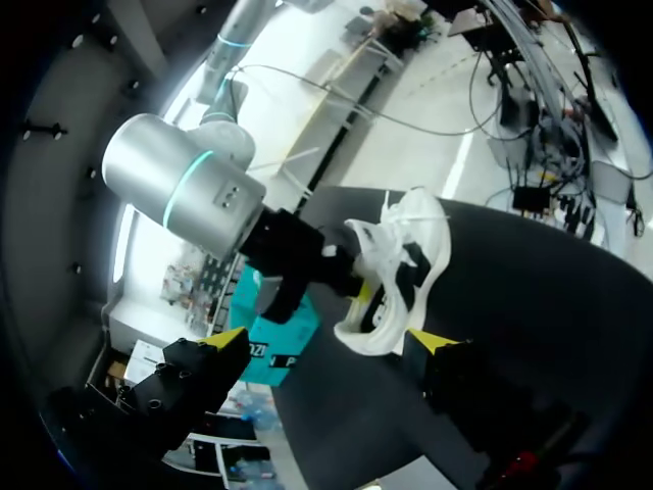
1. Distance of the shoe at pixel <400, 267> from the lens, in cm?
29.6 cm
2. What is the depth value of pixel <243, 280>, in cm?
82.8 cm
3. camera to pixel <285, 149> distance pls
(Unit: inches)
110.8 in
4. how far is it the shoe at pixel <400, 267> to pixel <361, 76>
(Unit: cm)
405.0 cm
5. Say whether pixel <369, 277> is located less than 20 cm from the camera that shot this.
no
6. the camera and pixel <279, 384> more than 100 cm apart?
no
